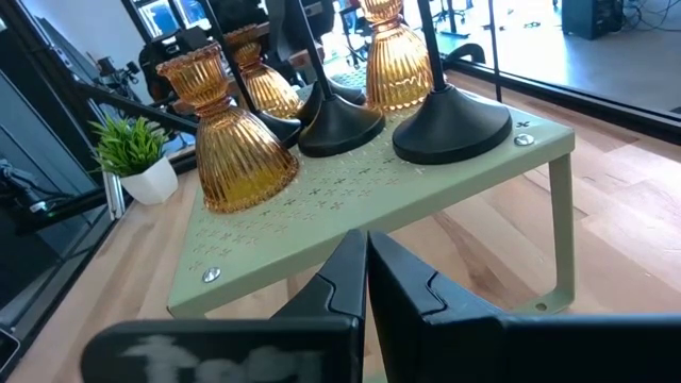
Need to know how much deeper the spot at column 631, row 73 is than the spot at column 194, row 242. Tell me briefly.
Estimated 207.2 centimetres.

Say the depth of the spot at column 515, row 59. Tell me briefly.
319.0 centimetres or so.

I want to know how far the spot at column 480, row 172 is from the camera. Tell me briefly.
16.9 centimetres, roughly.

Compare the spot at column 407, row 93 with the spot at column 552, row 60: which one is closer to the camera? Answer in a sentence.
That would be the spot at column 407, row 93.

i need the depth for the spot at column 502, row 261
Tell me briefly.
Roughly 29.1 centimetres from the viewpoint.

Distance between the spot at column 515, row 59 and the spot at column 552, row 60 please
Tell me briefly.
Approximately 36.2 centimetres.

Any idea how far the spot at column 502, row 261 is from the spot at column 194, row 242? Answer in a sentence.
That's roughly 24.1 centimetres.

